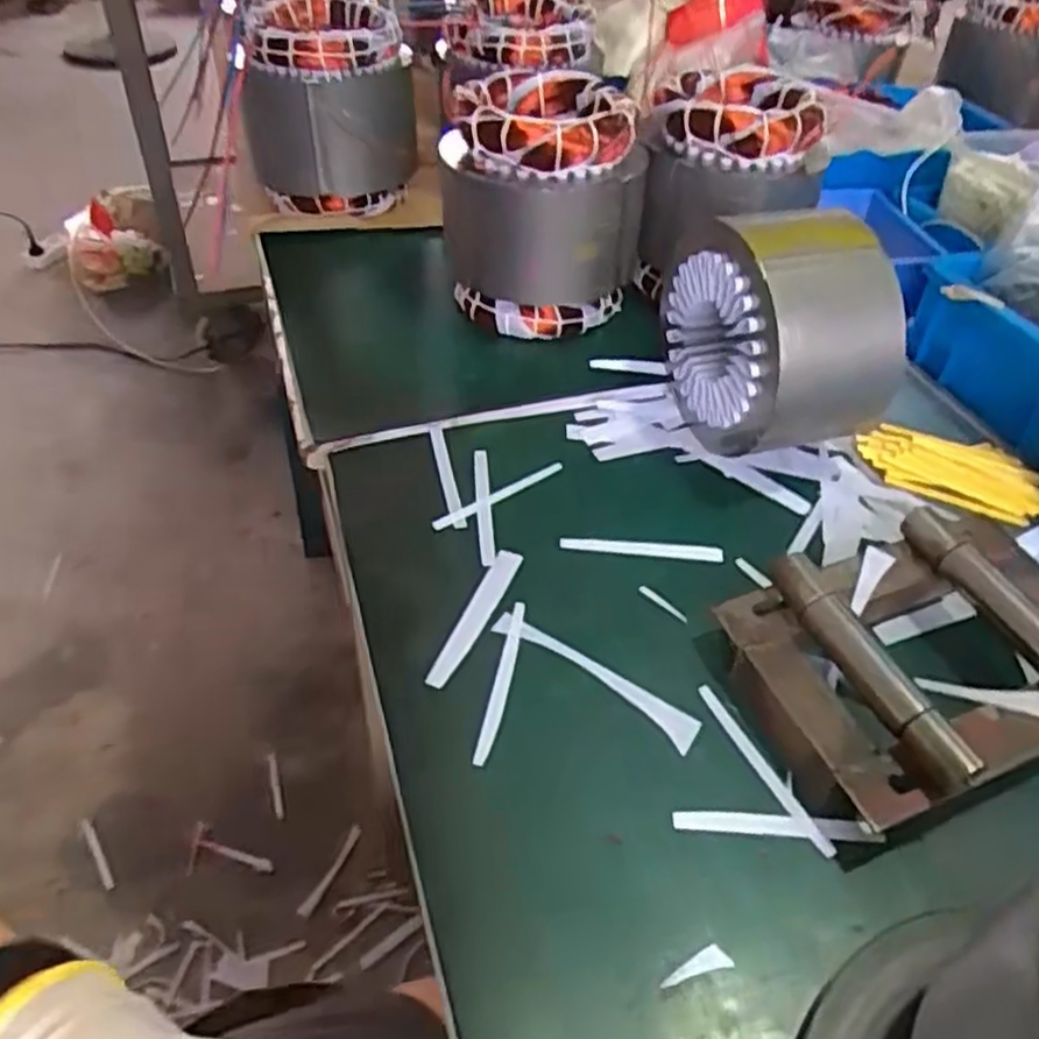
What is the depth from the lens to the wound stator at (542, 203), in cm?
64.7
